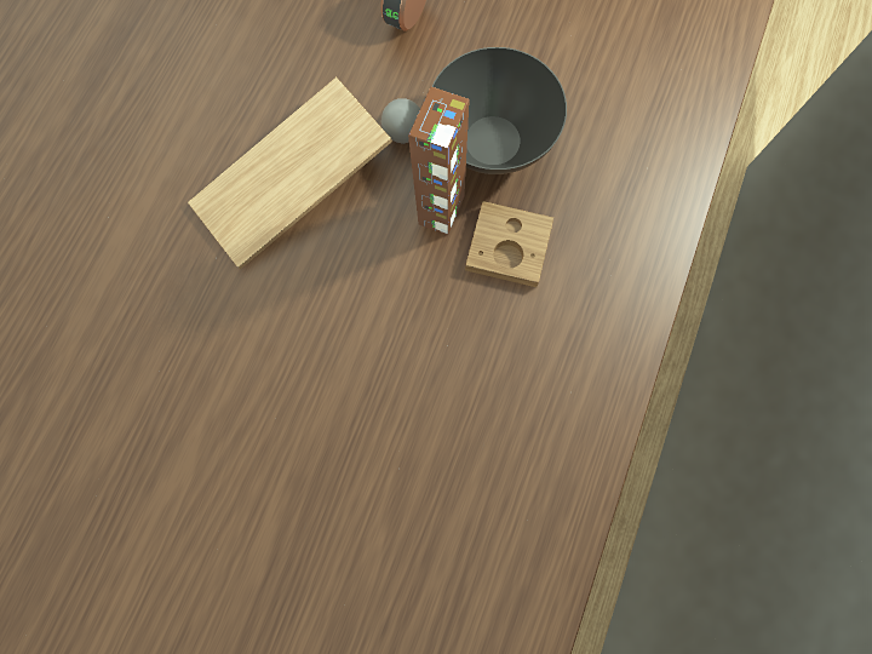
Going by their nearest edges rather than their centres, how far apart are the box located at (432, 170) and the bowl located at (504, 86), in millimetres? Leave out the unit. 5
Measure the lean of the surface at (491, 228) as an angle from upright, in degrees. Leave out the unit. 90
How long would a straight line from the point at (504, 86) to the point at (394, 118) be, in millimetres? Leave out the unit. 158
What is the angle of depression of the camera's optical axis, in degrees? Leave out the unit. 75
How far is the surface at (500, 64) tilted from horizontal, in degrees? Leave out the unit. 66
